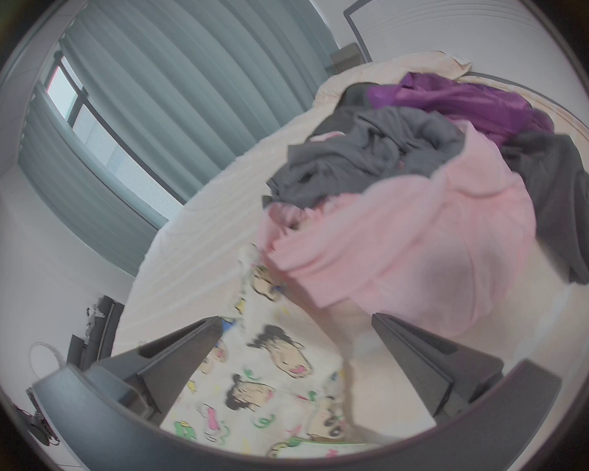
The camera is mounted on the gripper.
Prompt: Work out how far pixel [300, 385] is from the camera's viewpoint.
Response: The depth is 9.7 cm.

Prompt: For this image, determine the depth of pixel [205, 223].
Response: Roughly 49.9 cm.

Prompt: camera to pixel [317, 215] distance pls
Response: Roughly 19.3 cm from the viewpoint.

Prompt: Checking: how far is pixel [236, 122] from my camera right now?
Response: Roughly 102.7 cm from the viewpoint.

